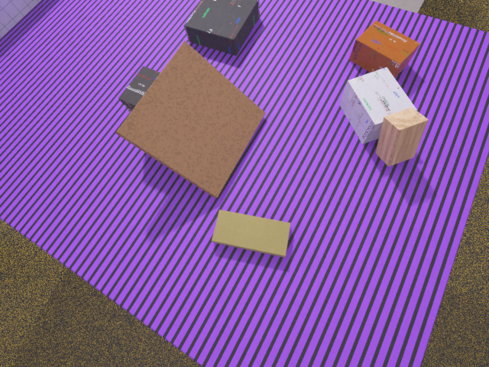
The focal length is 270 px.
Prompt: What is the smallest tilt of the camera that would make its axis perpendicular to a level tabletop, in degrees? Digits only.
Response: 21

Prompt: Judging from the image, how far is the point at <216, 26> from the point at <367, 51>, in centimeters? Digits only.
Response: 28

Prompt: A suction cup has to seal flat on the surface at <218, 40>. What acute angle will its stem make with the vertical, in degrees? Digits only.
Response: 90

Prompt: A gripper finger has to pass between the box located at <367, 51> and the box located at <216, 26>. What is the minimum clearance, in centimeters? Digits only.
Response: 20

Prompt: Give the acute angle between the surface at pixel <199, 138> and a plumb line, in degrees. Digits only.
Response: 52

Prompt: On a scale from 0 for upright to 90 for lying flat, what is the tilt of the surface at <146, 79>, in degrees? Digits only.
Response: 90

